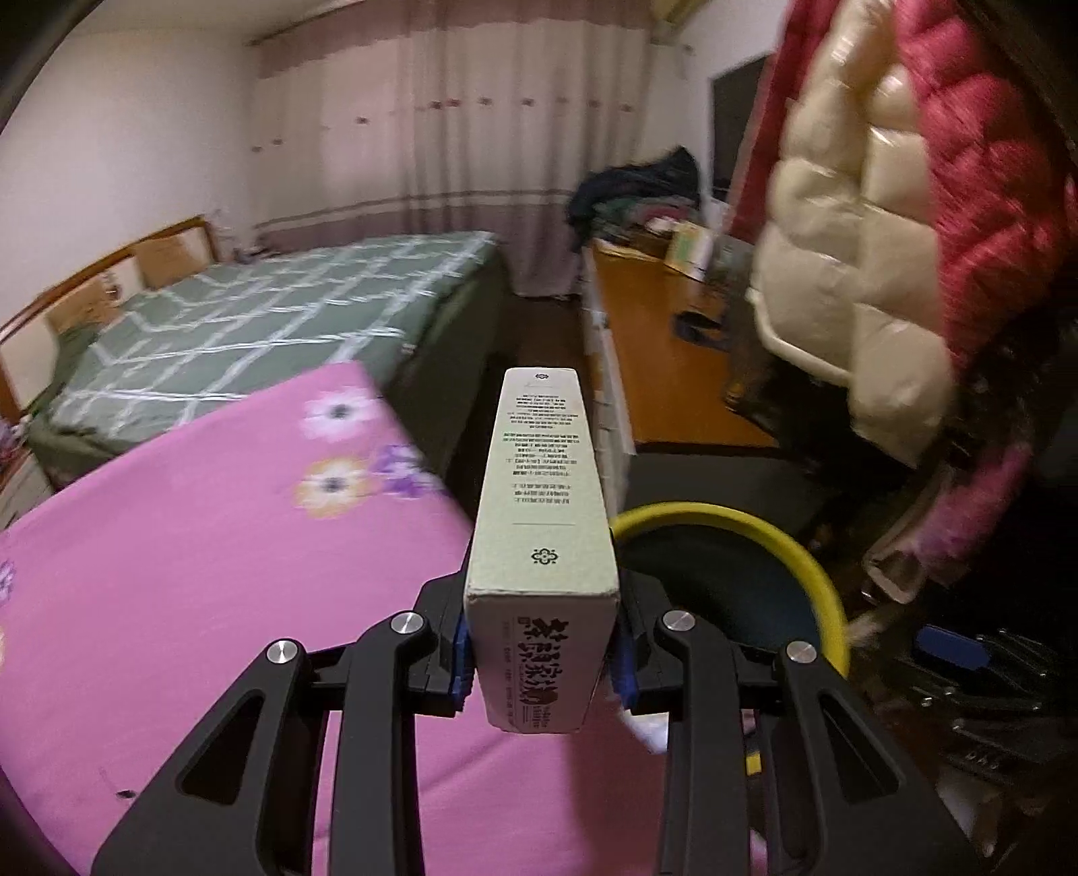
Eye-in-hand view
Between the long orange-brown wooden desk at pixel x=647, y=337 and the pink floral-printed bedsheet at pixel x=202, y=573, the one more in the foreground is the pink floral-printed bedsheet.
The real-world distance between the bin at pixel x=805, y=573 and the pink floral-printed bedsheet is approximately 47.2 cm.
Looking through the camera, the box is about 8.7 cm away.
The camera sees the bin at a depth of 28.5 cm.
